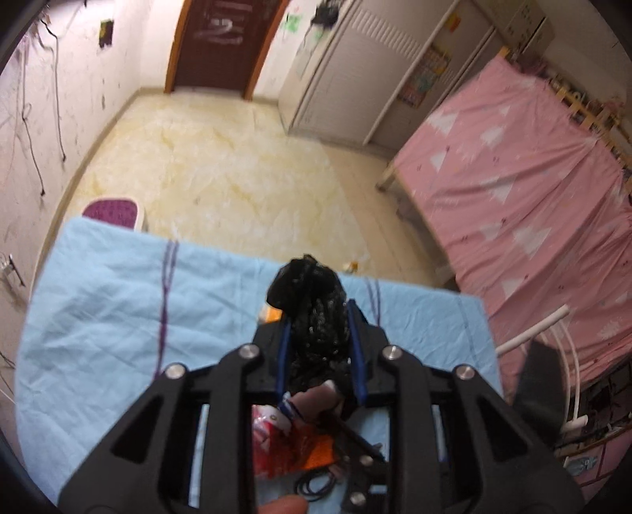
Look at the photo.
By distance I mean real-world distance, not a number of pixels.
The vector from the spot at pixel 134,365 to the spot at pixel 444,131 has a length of 181 cm.
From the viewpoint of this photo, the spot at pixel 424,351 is 24 cm away.
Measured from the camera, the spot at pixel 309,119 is 182 cm away.
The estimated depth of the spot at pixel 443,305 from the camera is 30 cm.
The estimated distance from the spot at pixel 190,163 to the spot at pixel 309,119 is 105 cm.
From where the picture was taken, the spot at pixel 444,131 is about 136 cm away.
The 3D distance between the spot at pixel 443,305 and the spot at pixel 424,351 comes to 8 cm.
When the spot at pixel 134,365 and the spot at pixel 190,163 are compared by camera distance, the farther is the spot at pixel 190,163.
